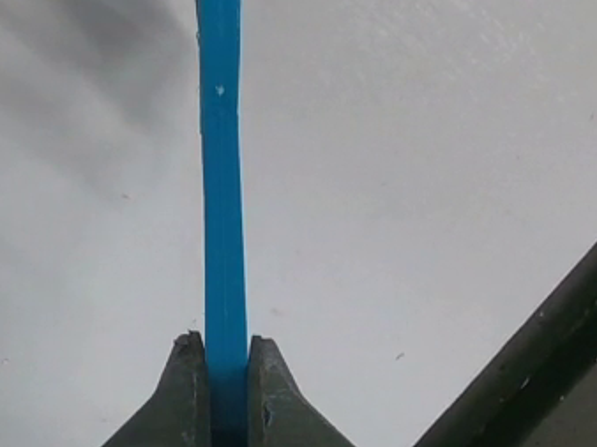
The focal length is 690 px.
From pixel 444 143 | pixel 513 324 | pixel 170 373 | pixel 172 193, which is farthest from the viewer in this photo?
pixel 513 324

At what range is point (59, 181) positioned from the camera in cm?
25.4

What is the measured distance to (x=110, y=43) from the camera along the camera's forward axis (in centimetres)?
24.6

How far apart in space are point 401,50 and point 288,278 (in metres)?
0.10

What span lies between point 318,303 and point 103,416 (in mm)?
104

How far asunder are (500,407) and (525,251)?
0.268 ft

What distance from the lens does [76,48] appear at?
9.61 inches

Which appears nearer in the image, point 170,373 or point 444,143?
point 170,373

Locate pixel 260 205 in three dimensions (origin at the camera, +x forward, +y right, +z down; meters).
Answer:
(0.276, -0.016, -0.007)

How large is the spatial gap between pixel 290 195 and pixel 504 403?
0.15m

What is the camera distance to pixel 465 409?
13.10 inches

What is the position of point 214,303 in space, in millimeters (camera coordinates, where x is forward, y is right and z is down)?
(130, -16, 15)

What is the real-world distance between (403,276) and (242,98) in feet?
0.34

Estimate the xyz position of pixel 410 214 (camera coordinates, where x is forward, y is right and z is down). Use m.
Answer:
(0.292, 0.046, -0.003)

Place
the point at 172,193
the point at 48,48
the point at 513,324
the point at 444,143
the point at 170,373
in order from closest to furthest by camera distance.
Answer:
the point at 170,373
the point at 48,48
the point at 172,193
the point at 444,143
the point at 513,324

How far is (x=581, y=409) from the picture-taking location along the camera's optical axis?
0.34 m

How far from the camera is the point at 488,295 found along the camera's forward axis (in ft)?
1.02

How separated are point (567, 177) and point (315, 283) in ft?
0.39

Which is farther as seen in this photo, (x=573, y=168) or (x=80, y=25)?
(x=573, y=168)

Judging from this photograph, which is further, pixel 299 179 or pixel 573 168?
pixel 573 168

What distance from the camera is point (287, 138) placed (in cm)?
27.1

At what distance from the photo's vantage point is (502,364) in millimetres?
331

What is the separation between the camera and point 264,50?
0.26 metres
